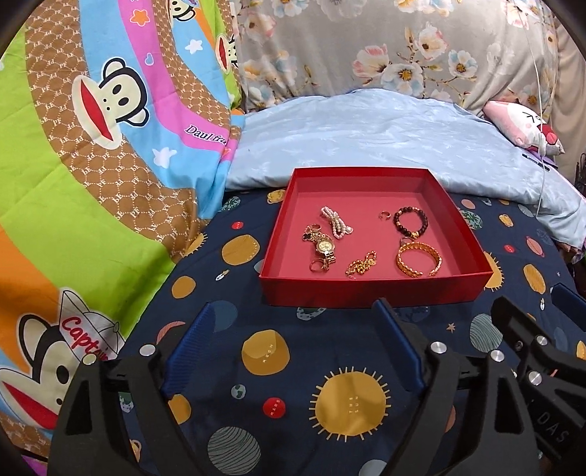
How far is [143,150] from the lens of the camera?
0.354 meters

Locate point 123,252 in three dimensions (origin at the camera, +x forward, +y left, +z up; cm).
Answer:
(23.9, 21.9, -1.9)

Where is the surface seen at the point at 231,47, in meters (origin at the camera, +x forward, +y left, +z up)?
(0.690, 0.254, 0.794)

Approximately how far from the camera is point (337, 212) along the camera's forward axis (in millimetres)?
350

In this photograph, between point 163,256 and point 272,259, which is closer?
point 272,259

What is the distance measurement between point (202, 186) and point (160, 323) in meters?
0.246

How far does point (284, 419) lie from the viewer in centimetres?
14.7

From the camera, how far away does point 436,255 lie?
248mm

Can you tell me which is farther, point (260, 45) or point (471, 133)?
point (260, 45)

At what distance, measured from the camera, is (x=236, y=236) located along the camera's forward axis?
0.344m

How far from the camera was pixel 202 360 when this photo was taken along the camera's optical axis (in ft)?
0.636

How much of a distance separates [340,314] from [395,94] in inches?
42.58

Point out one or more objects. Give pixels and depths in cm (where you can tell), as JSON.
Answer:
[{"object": "gold cuff bangle", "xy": [418, 259]}, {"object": "pale blue blanket", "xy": [366, 127], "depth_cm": 59.6}, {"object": "pearl bracelet", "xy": [336, 222]}, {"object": "small ring", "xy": [384, 216]}, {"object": "red tray", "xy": [377, 291], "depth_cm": 19.7}, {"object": "gold chain", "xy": [361, 265]}]

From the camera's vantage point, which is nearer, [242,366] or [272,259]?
[242,366]

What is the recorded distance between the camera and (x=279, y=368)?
185 mm

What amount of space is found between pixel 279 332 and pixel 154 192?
318 millimetres

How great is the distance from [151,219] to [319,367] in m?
0.313

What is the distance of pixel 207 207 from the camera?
40.1cm
